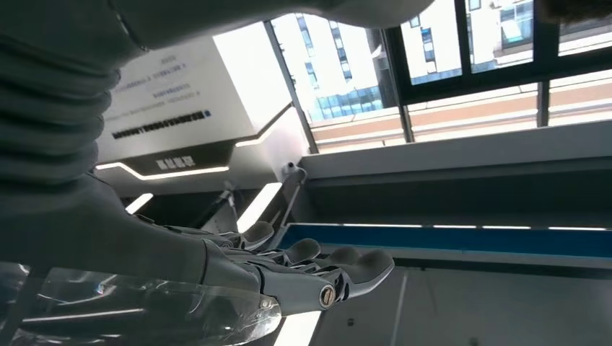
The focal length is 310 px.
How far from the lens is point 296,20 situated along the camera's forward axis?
3617mm
